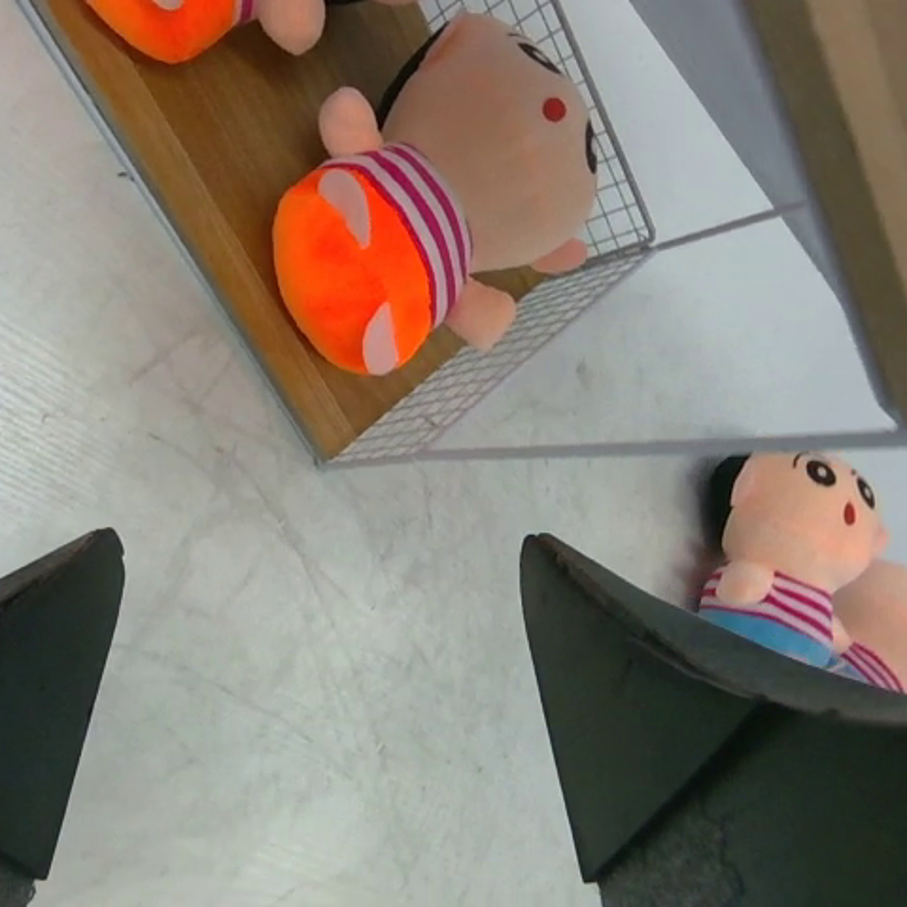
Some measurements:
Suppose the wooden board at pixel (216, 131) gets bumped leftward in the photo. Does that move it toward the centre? No
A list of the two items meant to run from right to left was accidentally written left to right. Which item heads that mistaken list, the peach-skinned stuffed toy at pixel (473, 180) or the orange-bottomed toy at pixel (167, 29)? The orange-bottomed toy
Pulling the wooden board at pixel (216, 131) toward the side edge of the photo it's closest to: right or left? Left
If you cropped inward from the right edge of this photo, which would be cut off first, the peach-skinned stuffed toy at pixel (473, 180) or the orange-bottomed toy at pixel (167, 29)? The peach-skinned stuffed toy
